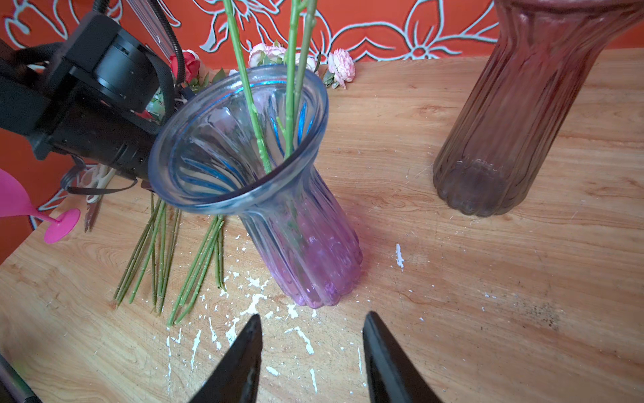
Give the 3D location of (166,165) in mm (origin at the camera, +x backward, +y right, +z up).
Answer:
(-120, -79, 15)

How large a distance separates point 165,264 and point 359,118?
410 mm

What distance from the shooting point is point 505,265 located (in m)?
0.248

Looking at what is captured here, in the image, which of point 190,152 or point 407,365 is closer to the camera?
point 407,365

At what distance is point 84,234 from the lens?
444 mm

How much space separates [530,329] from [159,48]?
1.011 metres

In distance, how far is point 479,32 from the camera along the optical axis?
1.454 ft

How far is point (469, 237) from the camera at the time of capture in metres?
0.272

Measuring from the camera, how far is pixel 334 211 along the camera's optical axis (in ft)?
0.629

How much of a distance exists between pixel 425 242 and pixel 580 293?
14.1 cm

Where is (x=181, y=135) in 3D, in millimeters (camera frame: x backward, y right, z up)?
(-137, -81, 35)

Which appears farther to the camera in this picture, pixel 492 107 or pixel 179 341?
pixel 179 341

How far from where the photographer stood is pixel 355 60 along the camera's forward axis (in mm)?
567

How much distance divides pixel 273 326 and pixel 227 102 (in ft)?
0.777

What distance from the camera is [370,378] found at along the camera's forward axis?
0.291 ft

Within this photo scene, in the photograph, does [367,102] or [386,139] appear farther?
[367,102]

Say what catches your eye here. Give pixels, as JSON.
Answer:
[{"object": "empty brown glass vase", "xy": [505, 121]}, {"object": "purple-tinted glass vase", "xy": [299, 227]}]

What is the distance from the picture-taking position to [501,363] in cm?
20.8
